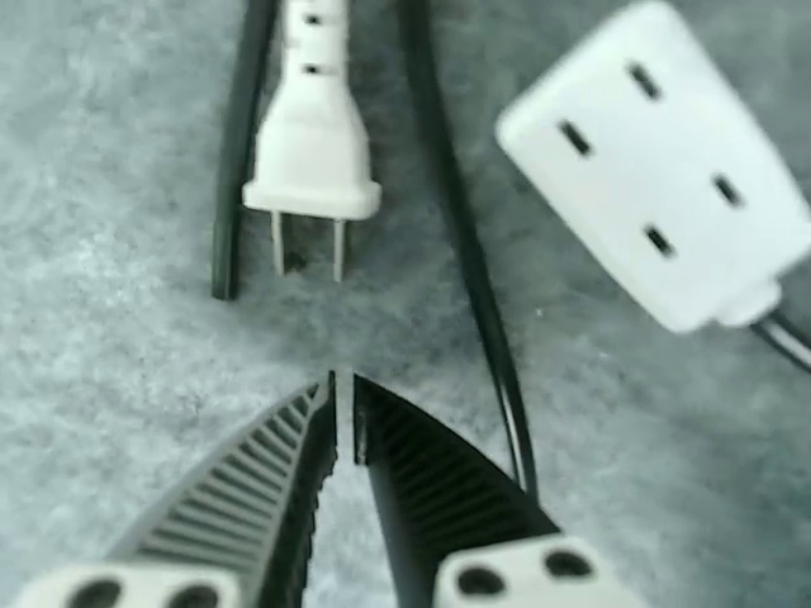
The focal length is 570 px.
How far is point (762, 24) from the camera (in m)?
0.097
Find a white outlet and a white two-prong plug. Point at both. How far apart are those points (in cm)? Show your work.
White outlet: pixel (660, 166), depth ≈ 8.7 cm
White two-prong plug: pixel (309, 157), depth ≈ 10.0 cm
Offset across the image ≈ 5.5 cm
Depth offset = 10.0 - 8.7 = 1.3 cm
Distance = √(offset across the image² + depth offset²) = √(5.5² + 1.3²) = 5.7 cm
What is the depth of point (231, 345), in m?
0.127
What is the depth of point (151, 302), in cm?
12.6
